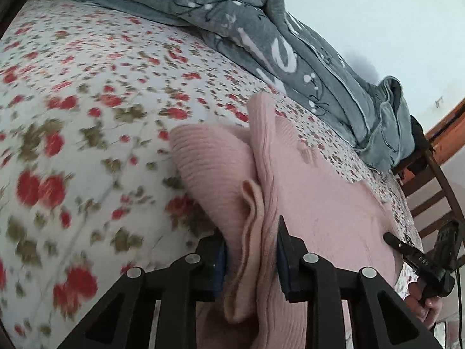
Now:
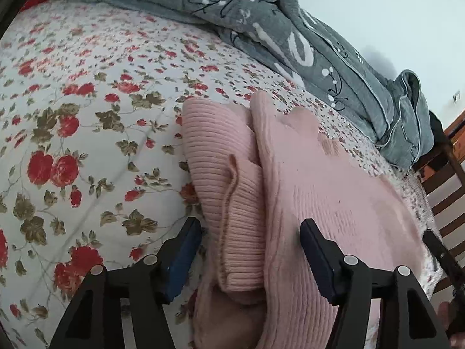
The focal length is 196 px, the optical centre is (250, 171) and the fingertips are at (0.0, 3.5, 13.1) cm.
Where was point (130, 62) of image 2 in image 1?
[113, 71]
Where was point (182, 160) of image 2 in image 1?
[166, 176]
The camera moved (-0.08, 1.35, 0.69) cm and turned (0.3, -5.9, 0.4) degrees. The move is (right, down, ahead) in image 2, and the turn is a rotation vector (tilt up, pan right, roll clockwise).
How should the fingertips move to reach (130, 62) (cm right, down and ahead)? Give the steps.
Same point in image 1: (113, 71)
Lens distortion: too large to triangulate
Depth ≈ 16.2 cm
Right of the camera ≈ -13.4 cm
Down from the camera ≈ -12.2 cm
From the fingertips = (right, down, depth) - fingertips = (-13.4, -12.2, 16.2) - (0.0, 3.5, 13.1) = (-13.4, -15.7, 3.1) cm
If I closed now, would that point be between the fingertips? no
